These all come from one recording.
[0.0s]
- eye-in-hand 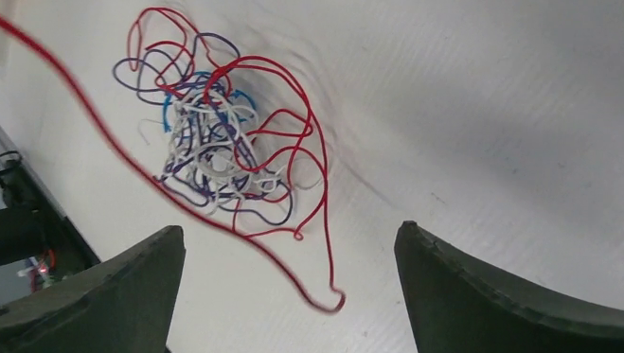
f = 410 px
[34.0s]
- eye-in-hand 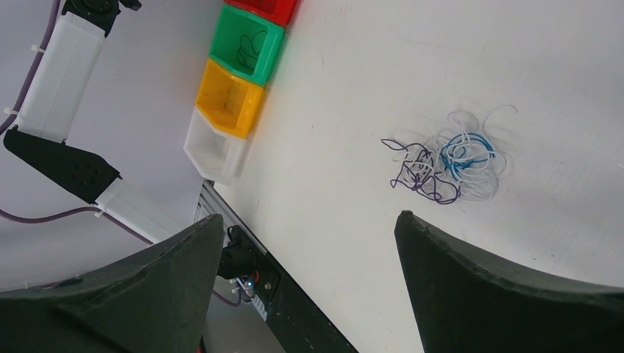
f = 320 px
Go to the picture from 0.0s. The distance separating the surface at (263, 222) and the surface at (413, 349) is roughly 12.1 cm.
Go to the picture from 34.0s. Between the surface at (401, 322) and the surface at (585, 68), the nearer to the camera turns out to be the surface at (585, 68).
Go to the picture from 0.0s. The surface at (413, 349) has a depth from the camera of 23.0 cm.
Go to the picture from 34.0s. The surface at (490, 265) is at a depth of 8.2 cm.
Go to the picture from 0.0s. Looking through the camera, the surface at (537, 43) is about 17.7 cm away.
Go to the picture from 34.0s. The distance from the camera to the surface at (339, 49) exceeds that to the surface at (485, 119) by 17.1 cm.
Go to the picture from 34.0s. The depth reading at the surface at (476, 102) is 37.3 cm.
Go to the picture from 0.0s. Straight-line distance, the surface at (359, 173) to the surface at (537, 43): 10.4 cm.
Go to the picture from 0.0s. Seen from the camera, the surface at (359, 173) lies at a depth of 23.2 cm.
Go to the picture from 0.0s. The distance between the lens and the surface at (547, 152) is 18.1 cm.
